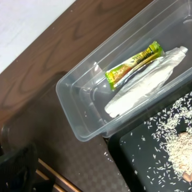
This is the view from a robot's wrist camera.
Align with the white wrapper located at (146, 83): left or right?
Right.
Test item: indicate whether the yellow-green wrapper located at (132, 64) is located left or right of the gripper.
Right.
Tell me whether the jaws would still fall short of the yellow-green wrapper located at (132, 64) once pushed 63 cm along their axis. Write 1 for yes and 0 for no.
0
Say the depth of the white wrapper located at (146, 83). Round it.
35 cm.
